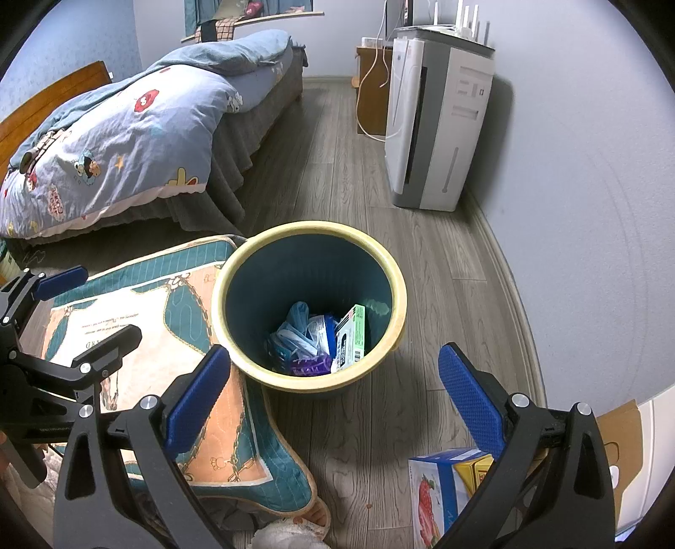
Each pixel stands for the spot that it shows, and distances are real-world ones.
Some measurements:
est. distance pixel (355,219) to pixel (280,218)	242 millimetres
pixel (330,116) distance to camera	1449 millimetres
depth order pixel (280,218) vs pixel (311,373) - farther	pixel (280,218)
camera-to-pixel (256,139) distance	855 millimetres
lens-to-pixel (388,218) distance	817 millimetres
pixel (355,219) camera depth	814 millimetres
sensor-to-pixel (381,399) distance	488 millimetres
